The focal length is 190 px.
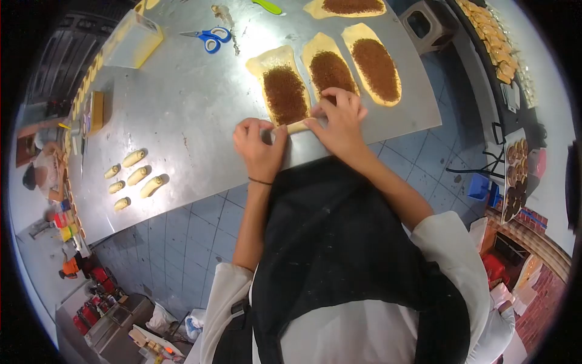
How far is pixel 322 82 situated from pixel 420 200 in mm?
309

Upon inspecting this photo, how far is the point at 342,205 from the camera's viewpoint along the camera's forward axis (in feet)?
0.990

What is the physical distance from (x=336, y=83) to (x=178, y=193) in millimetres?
468

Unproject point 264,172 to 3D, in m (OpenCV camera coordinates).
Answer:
(-0.054, -0.028, 0.332)

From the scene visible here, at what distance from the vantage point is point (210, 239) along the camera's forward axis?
1552 millimetres

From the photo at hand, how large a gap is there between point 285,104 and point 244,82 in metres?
0.109

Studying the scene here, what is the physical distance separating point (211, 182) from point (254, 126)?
183 millimetres

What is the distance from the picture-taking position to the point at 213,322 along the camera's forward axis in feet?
0.646

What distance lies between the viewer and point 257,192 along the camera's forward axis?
0.343 m

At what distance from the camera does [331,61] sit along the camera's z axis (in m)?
0.315

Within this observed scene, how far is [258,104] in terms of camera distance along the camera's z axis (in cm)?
36.2

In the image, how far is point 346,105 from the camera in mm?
292

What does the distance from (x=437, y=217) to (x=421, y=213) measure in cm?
4.0

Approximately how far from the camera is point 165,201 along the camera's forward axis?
450 mm

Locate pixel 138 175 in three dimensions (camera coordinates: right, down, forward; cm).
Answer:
(-47.8, -3.8, 42.1)

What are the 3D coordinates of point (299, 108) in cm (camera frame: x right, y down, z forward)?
(0.8, -15.7, 34.9)

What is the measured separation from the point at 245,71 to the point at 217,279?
1.403ft

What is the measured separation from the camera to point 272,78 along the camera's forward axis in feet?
1.118
